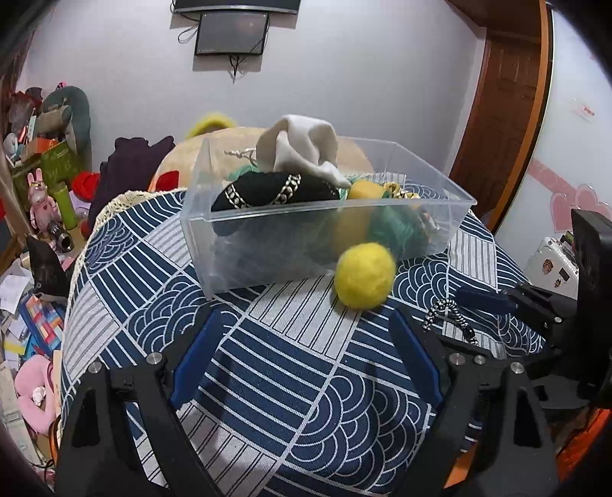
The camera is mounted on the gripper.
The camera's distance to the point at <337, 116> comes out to 145 centimeters.
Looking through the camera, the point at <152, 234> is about 21 centimeters away.
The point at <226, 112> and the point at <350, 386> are 152 centimeters apart.
